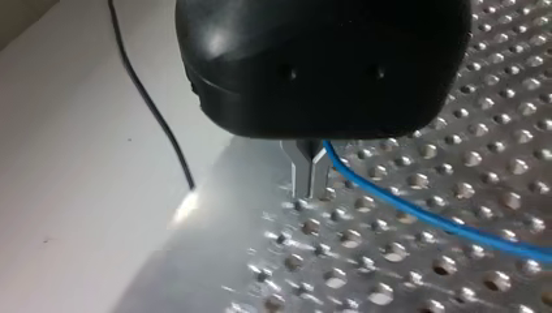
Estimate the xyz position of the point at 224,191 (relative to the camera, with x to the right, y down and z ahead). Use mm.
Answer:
(-31, 12, 217)

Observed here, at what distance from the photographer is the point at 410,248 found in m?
0.173

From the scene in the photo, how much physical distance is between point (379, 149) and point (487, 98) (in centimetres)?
6.7

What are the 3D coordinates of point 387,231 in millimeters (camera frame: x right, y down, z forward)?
(49, 29, 181)

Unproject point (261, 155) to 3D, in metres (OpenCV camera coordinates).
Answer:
(-0.011, -0.008, 0.228)

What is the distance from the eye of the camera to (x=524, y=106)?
209 mm

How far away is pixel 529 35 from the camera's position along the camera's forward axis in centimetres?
24.1

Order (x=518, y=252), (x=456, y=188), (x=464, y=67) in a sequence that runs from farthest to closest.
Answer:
(x=464, y=67) > (x=456, y=188) > (x=518, y=252)

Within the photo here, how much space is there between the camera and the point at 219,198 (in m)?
0.214

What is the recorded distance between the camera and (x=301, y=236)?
18.9 cm

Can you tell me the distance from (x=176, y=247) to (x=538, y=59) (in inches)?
8.94

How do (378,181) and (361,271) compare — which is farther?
(378,181)

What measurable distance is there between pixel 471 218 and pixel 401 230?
3.1 cm

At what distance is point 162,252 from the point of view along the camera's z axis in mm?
200

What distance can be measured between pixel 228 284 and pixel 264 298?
1.9cm

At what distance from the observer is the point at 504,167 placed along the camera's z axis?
18.8 centimetres

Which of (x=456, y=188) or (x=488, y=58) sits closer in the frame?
(x=456, y=188)

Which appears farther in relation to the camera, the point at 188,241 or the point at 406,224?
the point at 188,241

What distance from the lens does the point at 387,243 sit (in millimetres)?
177

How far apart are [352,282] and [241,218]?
2.56 inches

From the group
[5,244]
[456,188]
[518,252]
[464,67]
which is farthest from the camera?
[5,244]

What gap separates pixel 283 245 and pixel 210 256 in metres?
0.036

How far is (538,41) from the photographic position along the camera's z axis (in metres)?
0.238
